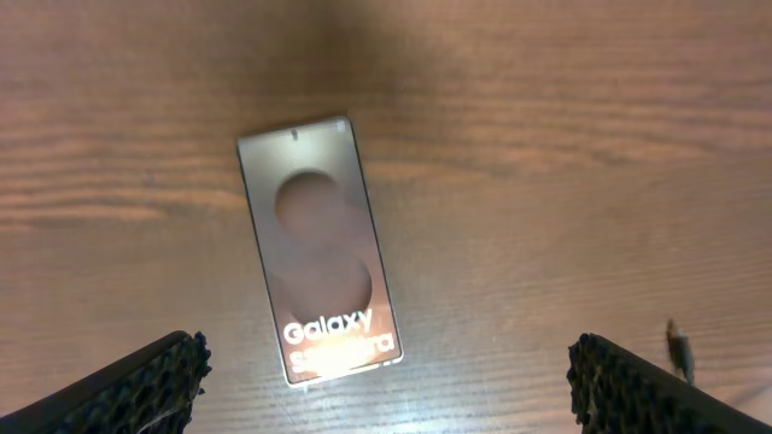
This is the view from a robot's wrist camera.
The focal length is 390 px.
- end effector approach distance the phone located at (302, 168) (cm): 17
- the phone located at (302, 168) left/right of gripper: left
